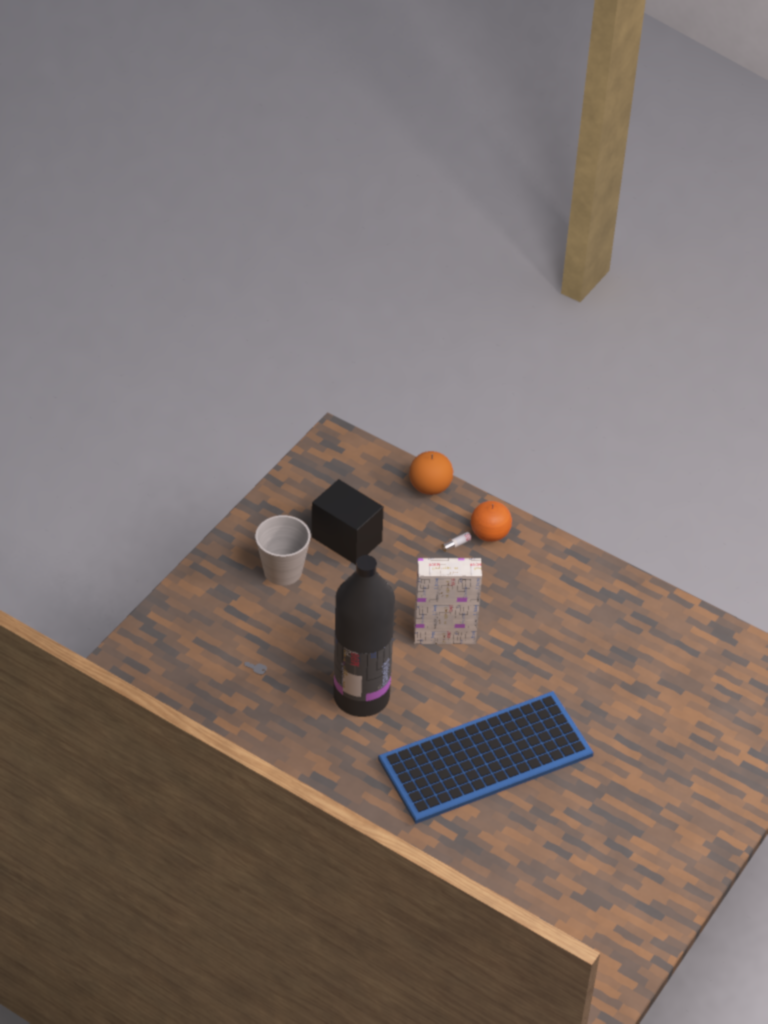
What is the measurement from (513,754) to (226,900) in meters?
0.544

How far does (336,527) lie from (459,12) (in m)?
2.488

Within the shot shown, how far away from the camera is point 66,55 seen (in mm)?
5740

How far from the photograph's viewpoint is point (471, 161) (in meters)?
5.513

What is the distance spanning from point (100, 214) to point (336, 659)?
6.854 ft

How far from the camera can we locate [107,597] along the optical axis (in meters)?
4.583

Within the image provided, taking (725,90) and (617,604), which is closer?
(617,604)

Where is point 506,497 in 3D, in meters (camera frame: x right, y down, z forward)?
(0.250, -0.030, 4.793)

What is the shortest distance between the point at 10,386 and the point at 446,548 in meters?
1.476

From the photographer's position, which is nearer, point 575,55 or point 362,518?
point 362,518

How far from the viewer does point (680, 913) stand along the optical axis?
3.391 m

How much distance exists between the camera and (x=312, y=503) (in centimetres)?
379.5

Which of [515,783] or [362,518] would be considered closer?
[515,783]

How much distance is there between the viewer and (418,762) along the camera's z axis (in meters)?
3.537

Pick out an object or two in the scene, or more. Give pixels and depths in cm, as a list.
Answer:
- cup [283, 548]: 381.2 cm
- box [447, 601]: 363.7 cm

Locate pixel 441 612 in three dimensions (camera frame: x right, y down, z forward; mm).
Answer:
(90, 156, 3657)

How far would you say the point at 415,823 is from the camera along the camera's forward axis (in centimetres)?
347.8

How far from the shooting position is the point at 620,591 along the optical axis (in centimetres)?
380.0
